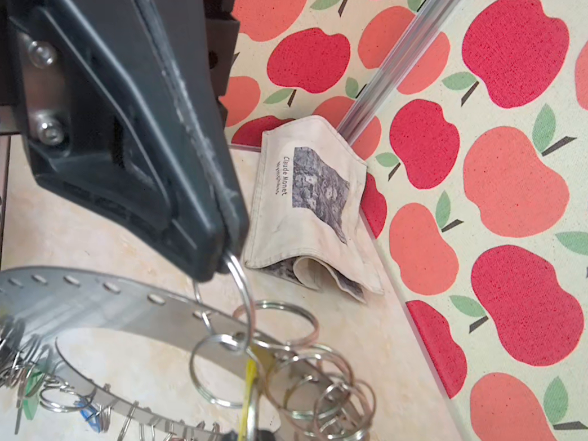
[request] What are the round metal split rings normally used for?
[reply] They are normally used to hold keys together.
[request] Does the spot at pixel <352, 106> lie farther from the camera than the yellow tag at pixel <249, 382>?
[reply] yes
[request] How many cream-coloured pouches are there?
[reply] One
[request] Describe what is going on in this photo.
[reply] A dark gripper is at the upper left, with a bunch of linked metal rings at its tip. Below is a curved metal band with slots along it and small metal pieces attached. Behind them, a cream pouch printed with "Claude Monet" rests on a pale surface against a backdrop patterned with red and orange apples.
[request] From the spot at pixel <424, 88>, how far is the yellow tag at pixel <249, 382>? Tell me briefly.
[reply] approx 33.0 inches
